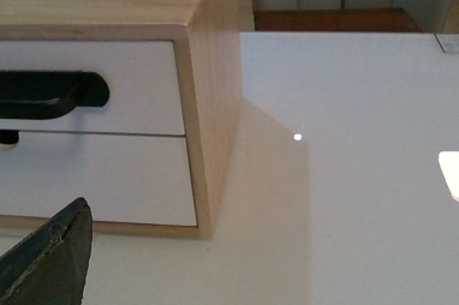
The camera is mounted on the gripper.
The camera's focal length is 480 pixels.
<question>Is the drawer at (132, 178) located on the left relative to the gripper in this image?</question>
<answer>yep</answer>
<question>How far is the drawer at (132, 178) in front of your fingers, counting only the direction they point? Tell me briefly.</question>
<answer>9.6in.</answer>
